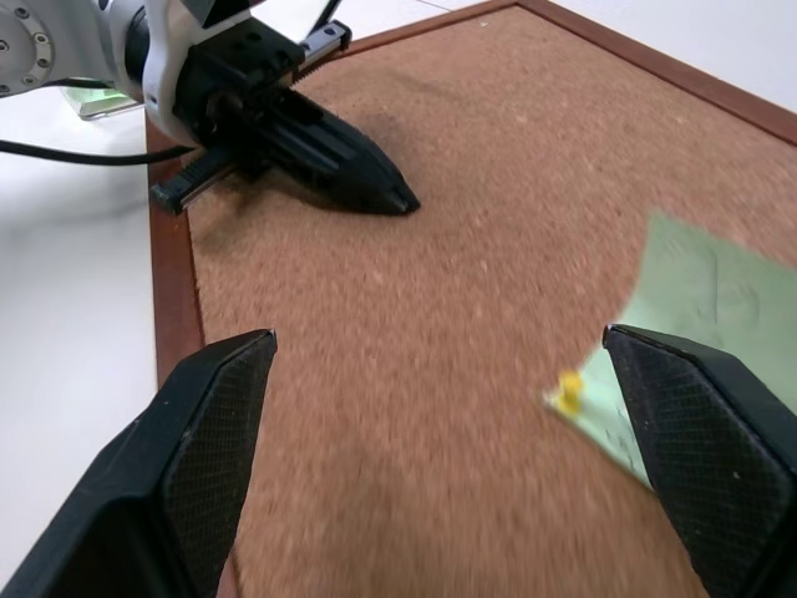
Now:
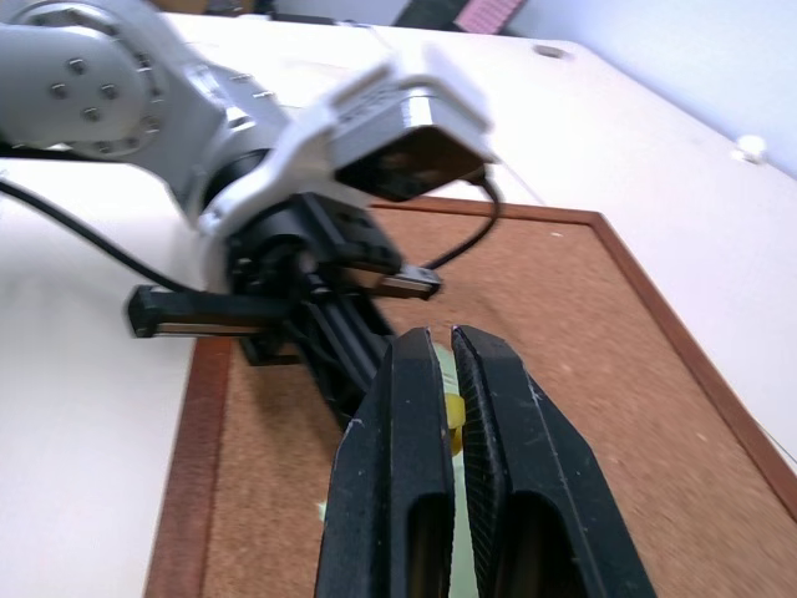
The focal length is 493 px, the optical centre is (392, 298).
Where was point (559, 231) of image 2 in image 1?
[486, 20]
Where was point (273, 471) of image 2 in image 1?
[251, 289]
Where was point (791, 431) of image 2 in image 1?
[785, 87]
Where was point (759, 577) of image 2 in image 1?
[768, 203]
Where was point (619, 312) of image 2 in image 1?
[566, 57]
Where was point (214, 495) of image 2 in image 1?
[202, 323]
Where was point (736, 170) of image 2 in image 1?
out of view
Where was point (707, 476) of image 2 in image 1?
[695, 147]
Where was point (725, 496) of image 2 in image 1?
[718, 155]
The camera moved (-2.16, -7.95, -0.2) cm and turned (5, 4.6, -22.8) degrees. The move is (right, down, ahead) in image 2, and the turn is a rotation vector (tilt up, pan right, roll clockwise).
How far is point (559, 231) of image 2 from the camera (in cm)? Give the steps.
In image 1: (486, 20)
Lens distortion: small
With the camera's turn undone = (486, 20) rotated by (-5, -4.6, 22.8) degrees = (530, 124)
Shift in y = 124 − 231 = -107 px
Pixels from centre = 124 − 298 = -174 px
Depth = (focal length × move down − pixels from centre × move ahead) ÷ shift = (493 × (-7.95) − (-174) × (-0.2)) ÷ (-107) = (-3919.35 − 34.8) ÷ (-107) = -3954.15 ÷ (-107) = 37.0 cm
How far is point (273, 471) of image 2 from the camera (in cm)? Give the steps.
In image 1: (251, 289)
Lens distortion: small
With the camera's turn undone = (251, 289) rotated by (-5, -4.6, 22.8) degrees = (215, 268)
Shift in y = 268 − 471 = -203 px
Pixels from centre = 268 − 298 = -30 px
Depth = (focal length × move down − pixels from centre × move ahead) ÷ shift = (493 × (-7.95) − (-30) × (-0.2)) ÷ (-203) = (-3919.35 − 6) ÷ (-203) = -3925.35 ÷ (-203) = 19.3 cm
